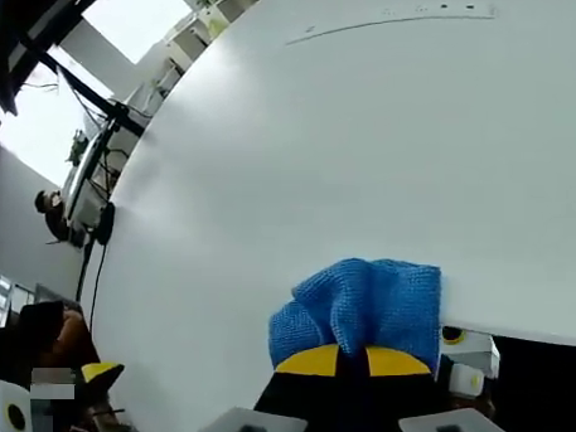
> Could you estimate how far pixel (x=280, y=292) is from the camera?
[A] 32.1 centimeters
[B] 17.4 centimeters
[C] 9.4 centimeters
B
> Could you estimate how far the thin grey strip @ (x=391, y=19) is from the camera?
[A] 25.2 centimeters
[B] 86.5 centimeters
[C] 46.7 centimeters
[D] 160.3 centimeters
A
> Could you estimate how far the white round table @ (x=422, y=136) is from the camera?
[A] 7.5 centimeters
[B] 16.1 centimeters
B
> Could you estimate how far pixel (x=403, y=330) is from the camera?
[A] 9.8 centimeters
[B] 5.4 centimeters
A
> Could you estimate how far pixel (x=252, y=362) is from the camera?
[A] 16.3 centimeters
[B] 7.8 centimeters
A
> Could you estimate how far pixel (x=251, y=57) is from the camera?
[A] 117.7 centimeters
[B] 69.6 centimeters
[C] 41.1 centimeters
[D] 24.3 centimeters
C
